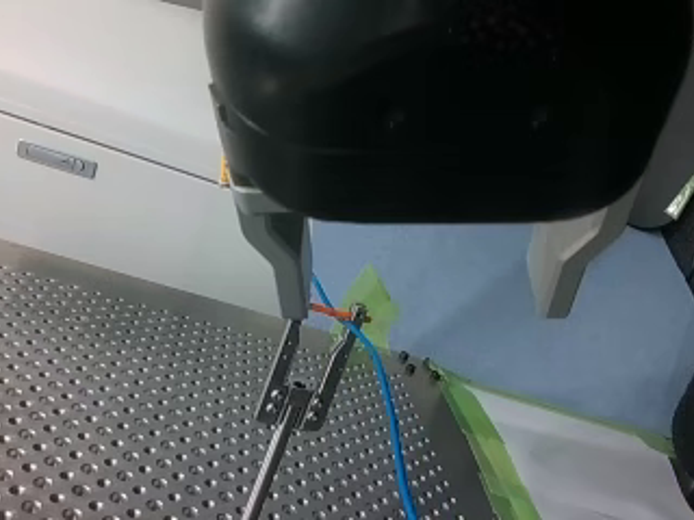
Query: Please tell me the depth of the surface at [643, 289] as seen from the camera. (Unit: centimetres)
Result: 109 centimetres
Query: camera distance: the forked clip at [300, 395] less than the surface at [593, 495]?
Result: yes
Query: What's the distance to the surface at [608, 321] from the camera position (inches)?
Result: 40 inches
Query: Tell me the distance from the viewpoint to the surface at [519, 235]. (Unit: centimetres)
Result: 115 centimetres
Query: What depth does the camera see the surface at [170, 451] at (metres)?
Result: 0.42 metres
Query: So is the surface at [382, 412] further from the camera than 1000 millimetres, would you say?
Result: no
